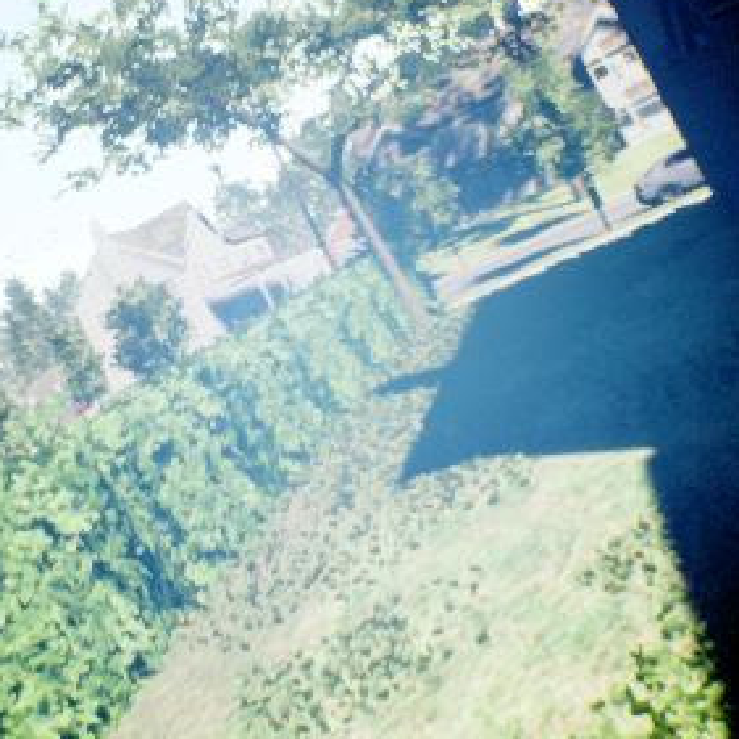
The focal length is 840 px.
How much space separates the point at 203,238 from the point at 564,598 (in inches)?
2493

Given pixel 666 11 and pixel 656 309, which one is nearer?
pixel 666 11

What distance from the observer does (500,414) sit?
11.8 metres

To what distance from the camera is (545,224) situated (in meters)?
46.3

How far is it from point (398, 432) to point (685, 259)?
575 cm

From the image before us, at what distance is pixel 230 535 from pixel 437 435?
3.14 metres

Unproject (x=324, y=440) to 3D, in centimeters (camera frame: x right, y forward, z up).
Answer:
(-89, 1510, -116)

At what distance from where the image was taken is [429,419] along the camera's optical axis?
13.0 metres

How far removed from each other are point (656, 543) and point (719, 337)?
4456mm

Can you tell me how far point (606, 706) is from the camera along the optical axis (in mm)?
5276

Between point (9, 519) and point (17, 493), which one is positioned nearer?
point (17, 493)

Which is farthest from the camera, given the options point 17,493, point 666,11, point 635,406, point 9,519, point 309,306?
point 309,306

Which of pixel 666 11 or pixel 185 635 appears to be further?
pixel 666 11

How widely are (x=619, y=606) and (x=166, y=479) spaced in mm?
5541

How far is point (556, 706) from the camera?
5.46m

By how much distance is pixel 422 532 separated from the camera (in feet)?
29.4

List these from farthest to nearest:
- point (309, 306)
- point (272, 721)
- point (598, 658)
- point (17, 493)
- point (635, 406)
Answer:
point (309, 306) → point (635, 406) → point (17, 493) → point (272, 721) → point (598, 658)

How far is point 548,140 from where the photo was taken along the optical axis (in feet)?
102

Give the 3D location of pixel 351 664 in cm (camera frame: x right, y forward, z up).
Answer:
(-21, 690, -220)

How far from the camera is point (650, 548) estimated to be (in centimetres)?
671

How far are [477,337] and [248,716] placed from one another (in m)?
12.7

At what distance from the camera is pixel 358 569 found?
28.6 ft

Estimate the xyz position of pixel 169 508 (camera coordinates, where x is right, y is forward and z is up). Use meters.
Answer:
(-2.58, 10.71, -1.73)
